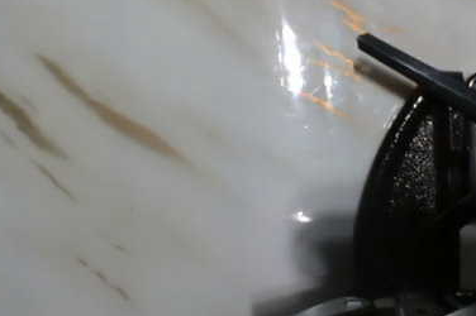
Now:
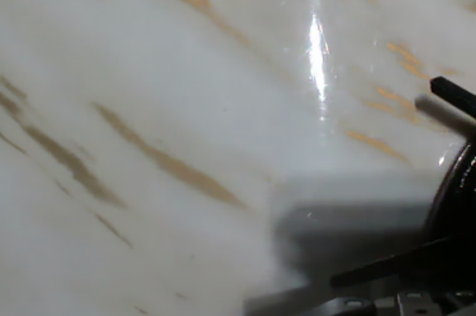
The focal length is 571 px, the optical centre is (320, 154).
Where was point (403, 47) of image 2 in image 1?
[346, 4]
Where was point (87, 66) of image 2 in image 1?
[32, 18]
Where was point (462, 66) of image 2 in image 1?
[405, 24]
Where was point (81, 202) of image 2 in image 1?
[24, 153]
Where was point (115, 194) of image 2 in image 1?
[57, 145]
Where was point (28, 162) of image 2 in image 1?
out of view
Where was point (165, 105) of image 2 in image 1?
[107, 58]
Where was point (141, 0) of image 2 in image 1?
out of view
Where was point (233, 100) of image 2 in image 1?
[175, 54]
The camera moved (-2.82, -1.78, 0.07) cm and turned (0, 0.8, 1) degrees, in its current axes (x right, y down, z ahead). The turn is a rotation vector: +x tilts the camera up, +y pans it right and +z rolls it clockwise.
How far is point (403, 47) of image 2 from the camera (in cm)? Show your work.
Match in image 1: (346, 4)
Lens distortion: small
With the camera's turn undone = (346, 4) rotated by (0, -0.8, -1) degrees = (335, 4)
Disparity in x = 335 − 403 = -68 px
Pixels from centre = 335 − 320 = 15 px
Depth = (focal length × move right − pixels from centre × move ahead) ÷ disparity = (571 × (-2.82) − 15 × 0.07) ÷ (-68) = (-1610.22 − 1.05) ÷ (-68) = -1611.27 ÷ (-68) = 23.7 cm
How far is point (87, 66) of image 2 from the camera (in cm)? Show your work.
Match in image 1: (32, 18)
Lens distortion: small
With the camera's turn undone = (32, 18) rotated by (0, -0.8, -1) degrees = (20, 22)
Disparity in x = 20 − 87 = -67 px
Pixels from centre = 20 − 320 = -300 px
Depth = (focal length × move right − pixels from centre × move ahead) ÷ disparity = (571 × (-2.82) − (-300) × 0.07) ÷ (-67) = (-1610.22 − (-21)) ÷ (-67) = -1589.22 ÷ (-67) = 23.7 cm
